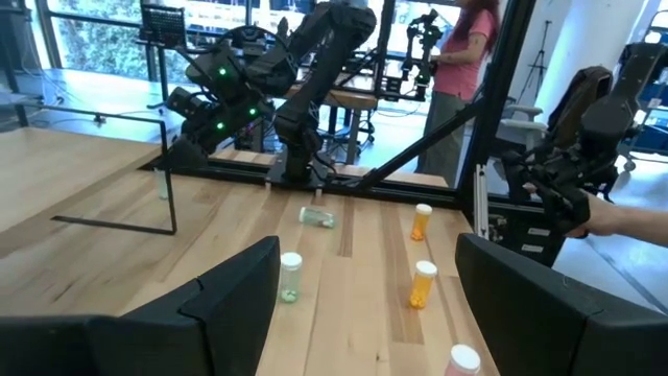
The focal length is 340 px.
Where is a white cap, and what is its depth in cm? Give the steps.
Position in the image: (464, 358)
Edges: (451, 359), (480, 359)
Apparent span = 480 - 451 = 29 px
Physical span ≈ 2.7 cm
Distance from the camera = focal length · physical span / apparent span = 340 · 2.7 / 29 = 31.7 cm
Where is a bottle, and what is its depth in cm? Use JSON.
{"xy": [425, 267], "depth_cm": 43.0}
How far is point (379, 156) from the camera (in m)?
3.20
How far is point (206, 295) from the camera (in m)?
0.07
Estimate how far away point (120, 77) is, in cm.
415.0
